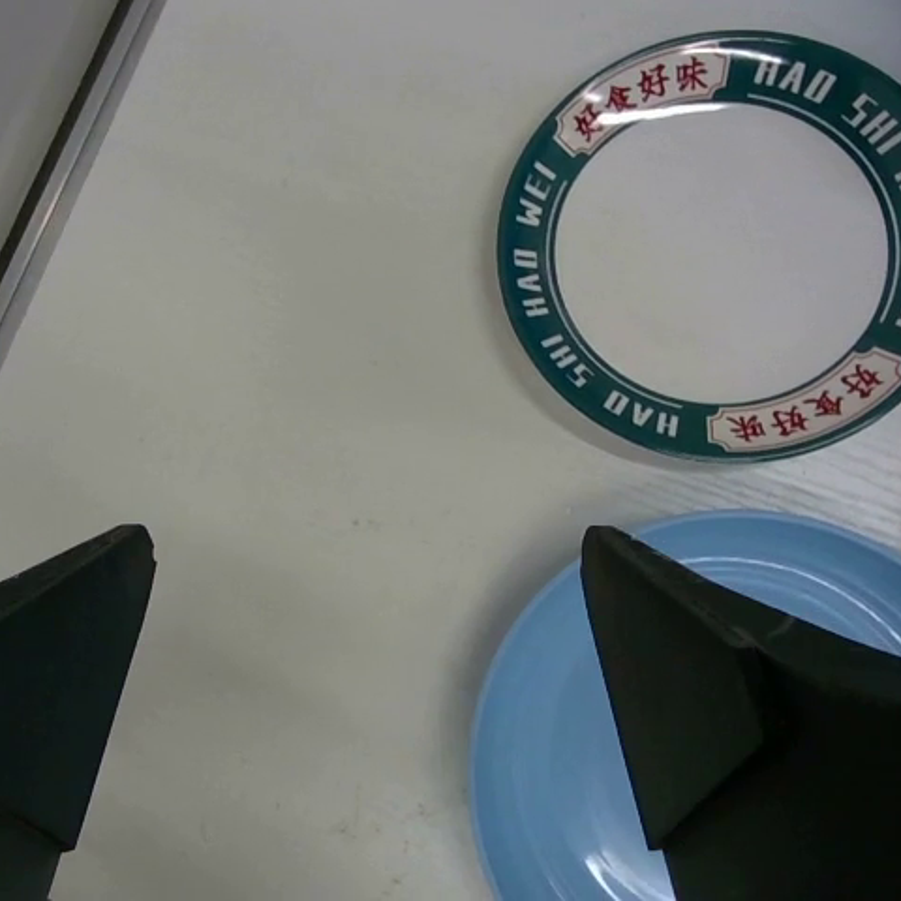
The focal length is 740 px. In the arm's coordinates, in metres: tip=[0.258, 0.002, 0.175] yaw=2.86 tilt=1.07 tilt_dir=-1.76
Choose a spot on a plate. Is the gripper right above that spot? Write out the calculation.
Plate: at (552, 796)
Where the gripper would land: (454, 563)
Offset right in the image ≈ 0.037 m
Offset up in the image ≈ -0.092 m
Image right, in the arm's axes = (cos(yaw), sin(yaw)) = (cos(2.86), sin(2.86)) = (-0.961, 0.278)
Image up, in the arm's axes = (-sin(yaw), cos(yaw)) = (-0.278, -0.961)
Move = offset right * image right + offset up * image up = 0.037 * (-0.961, 0.278) + (-0.092) * (-0.278, -0.961) = (-0.010, 0.099) m
Target = tip + move = (0.258, 0.002) + (-0.010, 0.099) = (0.248, 0.101) m
Distance to move = sqrt((-0.010)^2 + 0.099^2) = 0.100 m
Lined up (within 0.02 m)? 0.100 >= 0.02, so no
